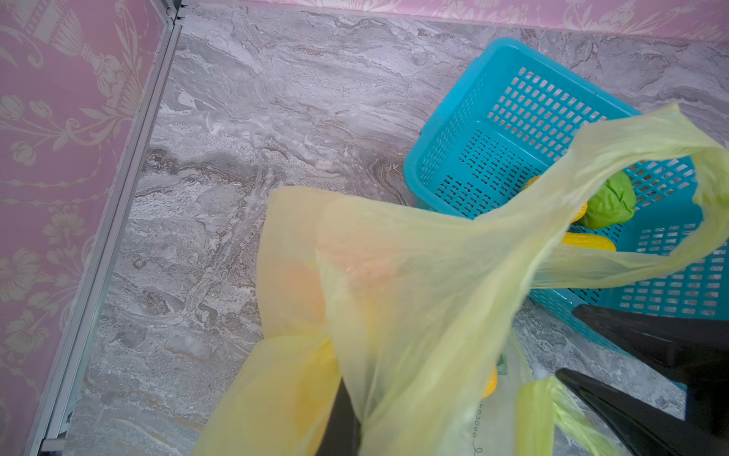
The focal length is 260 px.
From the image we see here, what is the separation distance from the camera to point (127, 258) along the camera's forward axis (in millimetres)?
316

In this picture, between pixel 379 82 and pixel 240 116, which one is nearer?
pixel 240 116

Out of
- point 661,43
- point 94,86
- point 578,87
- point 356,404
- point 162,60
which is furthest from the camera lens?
point 661,43

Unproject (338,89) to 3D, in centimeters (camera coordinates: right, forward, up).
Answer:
(-3.9, 42.1, 20.6)

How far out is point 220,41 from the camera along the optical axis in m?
0.434

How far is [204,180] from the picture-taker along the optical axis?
0.354 meters

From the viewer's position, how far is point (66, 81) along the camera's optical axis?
32.2cm

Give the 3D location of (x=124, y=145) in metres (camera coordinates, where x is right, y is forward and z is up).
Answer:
(-0.379, 0.409, 0.117)

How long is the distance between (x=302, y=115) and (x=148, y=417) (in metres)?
0.394

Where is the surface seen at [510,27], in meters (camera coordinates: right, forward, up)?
(0.294, 0.504, 0.362)

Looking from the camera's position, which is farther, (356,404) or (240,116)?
(240,116)

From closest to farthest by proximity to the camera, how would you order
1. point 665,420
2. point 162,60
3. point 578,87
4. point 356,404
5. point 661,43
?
point 356,404 → point 665,420 → point 578,87 → point 162,60 → point 661,43

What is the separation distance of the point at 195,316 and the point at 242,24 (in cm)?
45.3

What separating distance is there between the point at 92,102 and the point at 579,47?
2.739 ft

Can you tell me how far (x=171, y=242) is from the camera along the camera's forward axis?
1.069 feet

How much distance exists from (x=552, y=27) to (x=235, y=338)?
777 millimetres

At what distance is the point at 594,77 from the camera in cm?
48.0

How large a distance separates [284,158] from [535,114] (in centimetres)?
36.8

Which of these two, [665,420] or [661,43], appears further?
[661,43]

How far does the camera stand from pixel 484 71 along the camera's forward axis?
0.333 meters

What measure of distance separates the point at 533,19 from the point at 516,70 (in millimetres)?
291

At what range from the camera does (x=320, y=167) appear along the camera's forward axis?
375 mm

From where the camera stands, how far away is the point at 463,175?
0.387 meters
